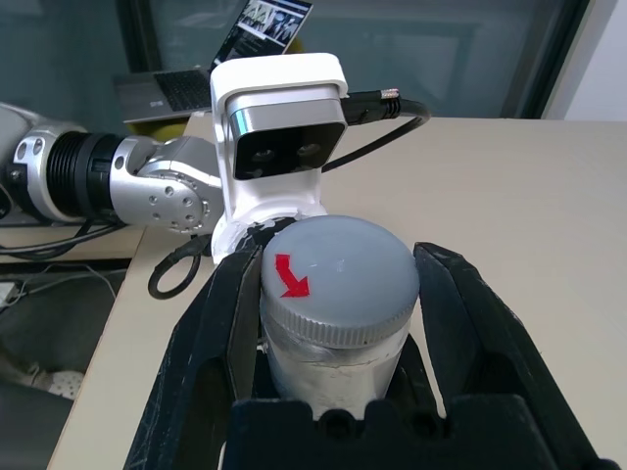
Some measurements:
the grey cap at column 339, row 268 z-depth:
4.8 in.
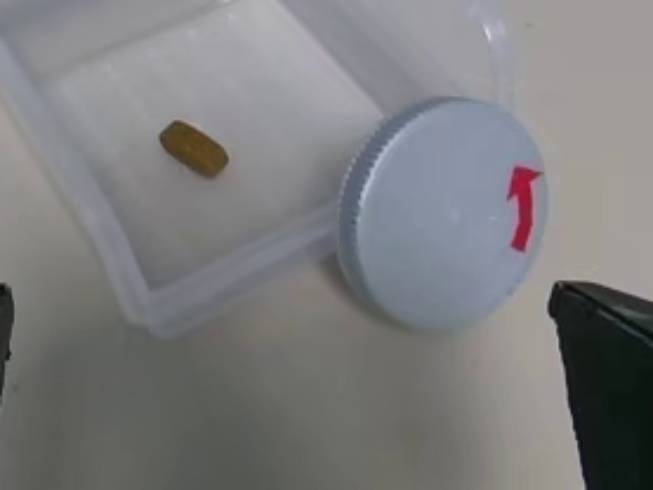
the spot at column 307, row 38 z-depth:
10.8 in.
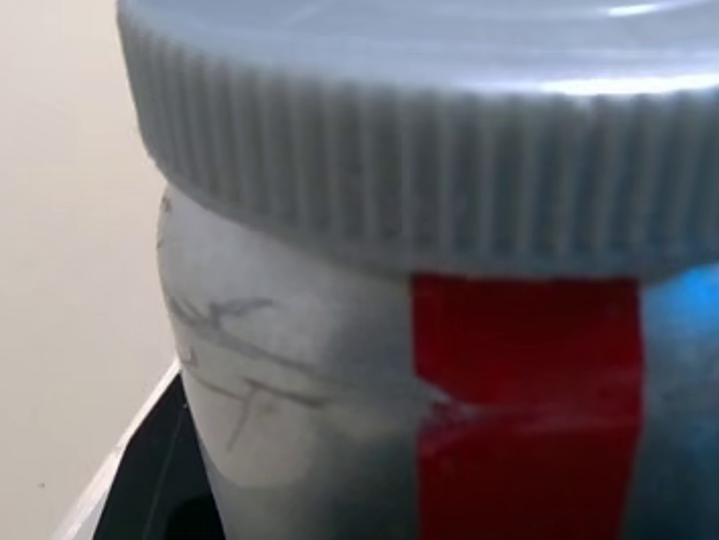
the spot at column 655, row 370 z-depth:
2.2 in.
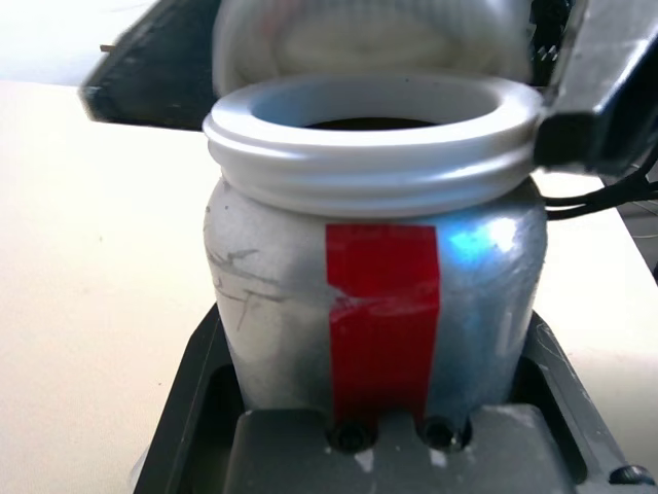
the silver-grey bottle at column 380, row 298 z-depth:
2.2 in.
